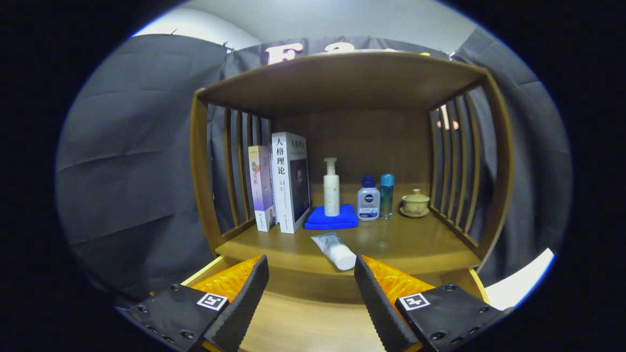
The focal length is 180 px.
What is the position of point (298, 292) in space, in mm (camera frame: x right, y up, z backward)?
(-33, -279, -298)

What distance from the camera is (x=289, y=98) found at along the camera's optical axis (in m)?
0.402

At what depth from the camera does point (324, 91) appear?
37.0 cm

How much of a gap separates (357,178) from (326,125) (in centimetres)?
22.0

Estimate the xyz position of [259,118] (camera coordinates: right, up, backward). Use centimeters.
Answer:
(-16.5, 20.7, -51.0)

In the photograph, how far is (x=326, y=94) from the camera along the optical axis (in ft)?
1.261

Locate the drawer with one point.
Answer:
[311, 333]

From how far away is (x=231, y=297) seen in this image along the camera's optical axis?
7.0cm

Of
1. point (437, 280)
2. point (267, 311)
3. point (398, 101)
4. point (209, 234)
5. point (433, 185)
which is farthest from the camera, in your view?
point (433, 185)

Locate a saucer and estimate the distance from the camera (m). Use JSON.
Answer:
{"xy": [415, 216], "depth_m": 0.416}

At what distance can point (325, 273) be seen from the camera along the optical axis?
0.785 ft

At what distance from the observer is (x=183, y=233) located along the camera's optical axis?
65.6 cm

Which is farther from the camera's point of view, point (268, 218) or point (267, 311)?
point (268, 218)

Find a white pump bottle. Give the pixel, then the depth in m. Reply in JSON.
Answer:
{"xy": [331, 187], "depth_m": 0.467}

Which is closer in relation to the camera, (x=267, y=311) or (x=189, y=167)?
(x=267, y=311)

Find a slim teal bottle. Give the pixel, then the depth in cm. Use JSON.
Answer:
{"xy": [387, 196], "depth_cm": 43.8}

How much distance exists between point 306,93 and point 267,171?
23.6cm

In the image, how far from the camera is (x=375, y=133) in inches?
20.46

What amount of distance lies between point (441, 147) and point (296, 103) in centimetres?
43.3

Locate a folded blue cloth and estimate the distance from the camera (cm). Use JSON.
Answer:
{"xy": [333, 222], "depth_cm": 41.7}

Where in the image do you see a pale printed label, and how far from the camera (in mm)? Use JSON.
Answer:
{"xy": [334, 250], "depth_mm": 257}

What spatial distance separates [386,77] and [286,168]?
0.307 meters

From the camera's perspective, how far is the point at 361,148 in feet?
1.761
